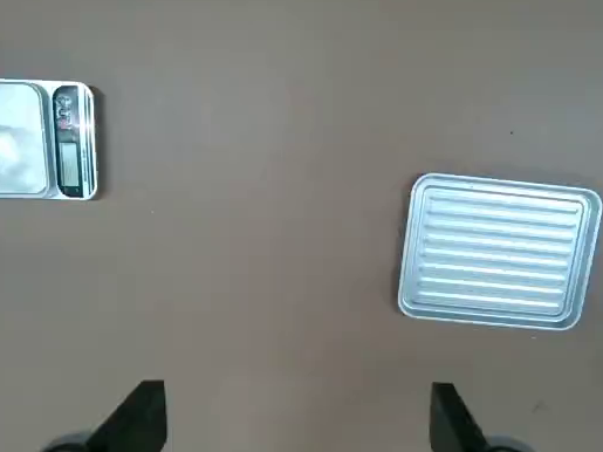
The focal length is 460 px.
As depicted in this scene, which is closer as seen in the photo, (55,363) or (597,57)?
(597,57)

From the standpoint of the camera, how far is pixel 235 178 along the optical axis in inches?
24.07

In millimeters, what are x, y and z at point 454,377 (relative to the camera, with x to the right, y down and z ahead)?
(221, 219, 635)

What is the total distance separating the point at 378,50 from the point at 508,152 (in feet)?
0.707

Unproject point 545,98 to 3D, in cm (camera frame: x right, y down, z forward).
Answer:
(31.6, -16.5, 57.6)

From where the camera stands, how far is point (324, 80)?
0.587 meters

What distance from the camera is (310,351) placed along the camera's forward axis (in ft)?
2.102

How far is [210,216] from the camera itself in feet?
2.036

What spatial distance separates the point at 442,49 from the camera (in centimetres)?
57.4

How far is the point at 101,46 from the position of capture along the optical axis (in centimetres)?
59.6

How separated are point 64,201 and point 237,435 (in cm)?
41.0

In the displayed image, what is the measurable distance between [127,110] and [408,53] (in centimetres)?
36.9

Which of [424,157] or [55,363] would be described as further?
[55,363]

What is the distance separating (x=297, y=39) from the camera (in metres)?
0.582

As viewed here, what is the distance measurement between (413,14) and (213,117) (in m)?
0.285

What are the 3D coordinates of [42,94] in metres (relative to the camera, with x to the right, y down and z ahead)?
(-0.328, -0.167, 0.598)

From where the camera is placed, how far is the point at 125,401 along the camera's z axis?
0.124 m

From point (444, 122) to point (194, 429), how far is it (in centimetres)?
56.0

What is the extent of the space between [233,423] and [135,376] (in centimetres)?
15.8

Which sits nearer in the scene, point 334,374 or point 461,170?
point 461,170

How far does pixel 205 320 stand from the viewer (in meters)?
0.642
